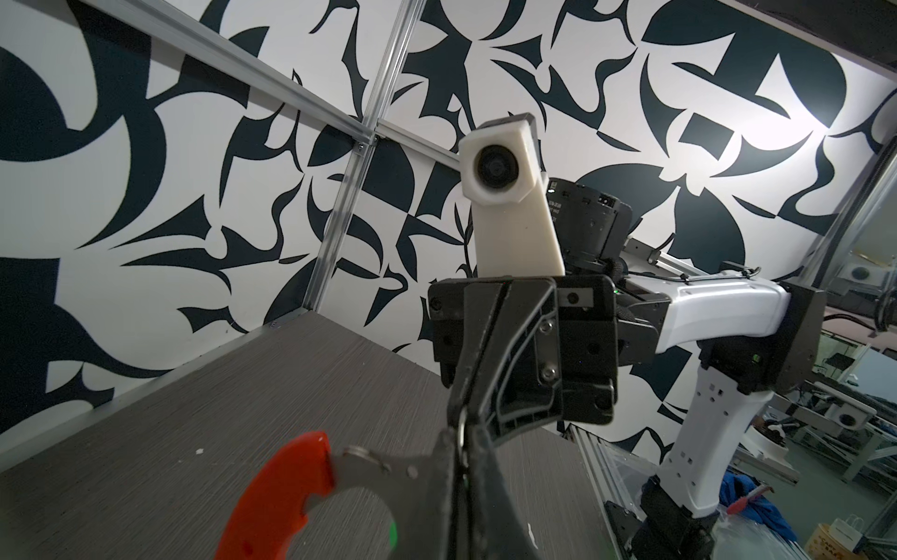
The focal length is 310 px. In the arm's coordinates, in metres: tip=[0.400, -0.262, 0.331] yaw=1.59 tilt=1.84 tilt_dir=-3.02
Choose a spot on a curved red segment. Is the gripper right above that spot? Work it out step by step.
Curved red segment: pixel (269, 518)
Spot straight below the gripper: (457, 446)
Gap right in the image: about -0.047 m
Gap up in the image: about 0.000 m
Image right, in the arm's axes = (cos(yaw), sin(yaw)) = (cos(1.59), sin(1.59)) = (-0.019, 1.000)
Image up, in the arm's axes = (-sin(yaw), cos(yaw)) = (-1.000, -0.019)
Move = gap right * image right + gap up * image up = -0.047 * (-0.019, 1.000) + 0.000 * (-1.000, -0.019) = (0.001, -0.047) m
Goal = tip + move = (0.400, -0.262) + (0.001, -0.047) = (0.401, -0.309) m
Distance to move = sqrt(0.001^2 + (-0.047)^2) = 0.047 m
Lined up (within 0.02 m)? 0.047 >= 0.02, so no
